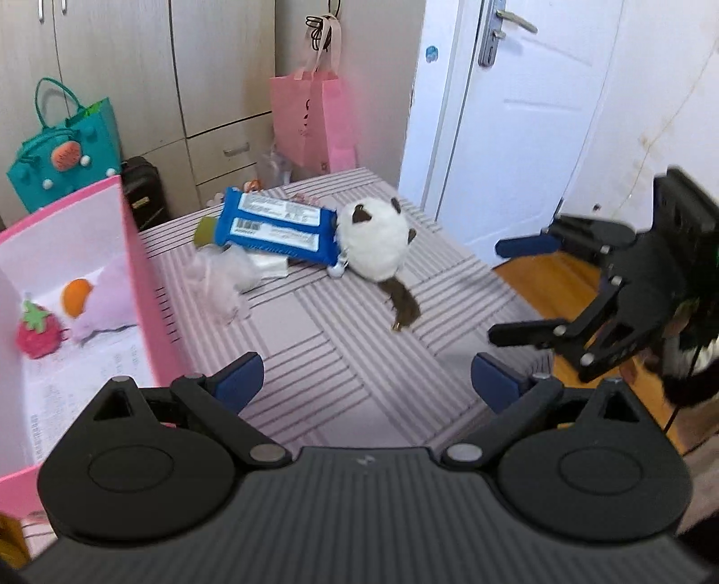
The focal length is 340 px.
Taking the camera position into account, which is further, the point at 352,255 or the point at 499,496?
the point at 352,255

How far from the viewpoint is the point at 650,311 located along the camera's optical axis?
0.154 meters

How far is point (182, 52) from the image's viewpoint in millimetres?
714

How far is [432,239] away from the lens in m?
0.418

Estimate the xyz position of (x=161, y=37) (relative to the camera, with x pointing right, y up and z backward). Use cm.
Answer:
(-57.6, 68.6, -63.7)

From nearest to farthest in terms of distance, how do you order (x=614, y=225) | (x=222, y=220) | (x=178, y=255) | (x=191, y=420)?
(x=191, y=420), (x=614, y=225), (x=222, y=220), (x=178, y=255)

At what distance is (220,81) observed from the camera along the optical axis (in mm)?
870

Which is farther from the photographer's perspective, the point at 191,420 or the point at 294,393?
the point at 294,393

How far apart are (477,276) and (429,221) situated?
0.363 ft

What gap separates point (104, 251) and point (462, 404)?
0.420 meters

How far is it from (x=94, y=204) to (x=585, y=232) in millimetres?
487

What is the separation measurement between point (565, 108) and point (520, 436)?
117.7 cm

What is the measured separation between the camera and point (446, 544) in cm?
3.6

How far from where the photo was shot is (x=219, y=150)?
3.384 feet

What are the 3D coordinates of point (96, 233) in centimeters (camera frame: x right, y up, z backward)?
(-30.5, 5.0, -29.1)

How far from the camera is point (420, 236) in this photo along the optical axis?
0.420m

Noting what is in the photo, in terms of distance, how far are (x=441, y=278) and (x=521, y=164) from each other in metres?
0.789

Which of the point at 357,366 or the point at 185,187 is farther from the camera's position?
the point at 185,187

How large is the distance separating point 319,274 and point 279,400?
0.484 ft

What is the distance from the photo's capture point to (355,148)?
81.2cm

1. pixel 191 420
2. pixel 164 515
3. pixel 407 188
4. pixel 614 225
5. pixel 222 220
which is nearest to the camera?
pixel 164 515

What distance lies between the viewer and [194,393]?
3.34 inches

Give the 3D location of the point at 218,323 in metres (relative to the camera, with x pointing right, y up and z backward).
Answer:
(-0.140, -0.044, -0.300)
